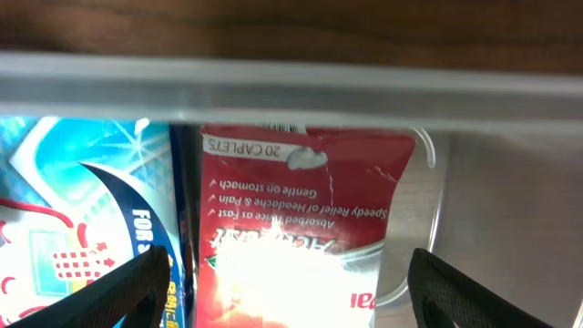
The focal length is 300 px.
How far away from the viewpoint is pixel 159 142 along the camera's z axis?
0.097 meters

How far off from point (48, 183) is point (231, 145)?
64mm

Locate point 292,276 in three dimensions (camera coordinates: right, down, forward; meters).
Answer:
(0.001, 0.040, 0.103)

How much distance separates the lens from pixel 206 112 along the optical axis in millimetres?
123

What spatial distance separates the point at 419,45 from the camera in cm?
12.3

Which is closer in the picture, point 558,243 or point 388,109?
point 388,109

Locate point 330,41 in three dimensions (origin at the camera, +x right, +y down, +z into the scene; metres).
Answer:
(0.017, -0.050, 0.121)

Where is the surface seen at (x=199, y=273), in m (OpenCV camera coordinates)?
(-0.032, 0.039, 0.104)

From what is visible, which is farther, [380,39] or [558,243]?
[558,243]

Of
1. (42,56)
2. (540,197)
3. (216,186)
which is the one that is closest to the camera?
(216,186)

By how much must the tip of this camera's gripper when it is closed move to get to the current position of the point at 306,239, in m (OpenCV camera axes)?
(0.006, -0.009, 0.004)

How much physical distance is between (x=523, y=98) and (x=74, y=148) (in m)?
0.181

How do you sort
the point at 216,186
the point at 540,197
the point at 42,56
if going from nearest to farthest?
the point at 216,186 → the point at 42,56 → the point at 540,197

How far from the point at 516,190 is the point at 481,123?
4.1cm

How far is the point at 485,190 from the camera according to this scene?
5.67 inches

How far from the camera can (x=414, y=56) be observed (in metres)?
0.124

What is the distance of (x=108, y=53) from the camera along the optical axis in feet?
0.388

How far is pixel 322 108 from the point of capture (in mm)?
128

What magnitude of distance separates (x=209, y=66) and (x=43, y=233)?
8.5cm

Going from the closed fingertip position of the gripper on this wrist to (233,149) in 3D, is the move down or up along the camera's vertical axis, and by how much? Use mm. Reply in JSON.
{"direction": "up", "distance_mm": 39}

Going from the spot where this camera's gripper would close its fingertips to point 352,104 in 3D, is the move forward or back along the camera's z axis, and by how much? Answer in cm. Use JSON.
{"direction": "forward", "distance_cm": 3.3}

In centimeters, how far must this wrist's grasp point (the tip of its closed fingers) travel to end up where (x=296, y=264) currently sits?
0.8

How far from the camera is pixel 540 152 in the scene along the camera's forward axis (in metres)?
0.140

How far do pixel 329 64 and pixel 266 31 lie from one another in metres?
0.029

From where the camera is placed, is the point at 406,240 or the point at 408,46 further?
the point at 406,240

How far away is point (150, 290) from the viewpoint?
8.2cm

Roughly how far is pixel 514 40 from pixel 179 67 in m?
0.141
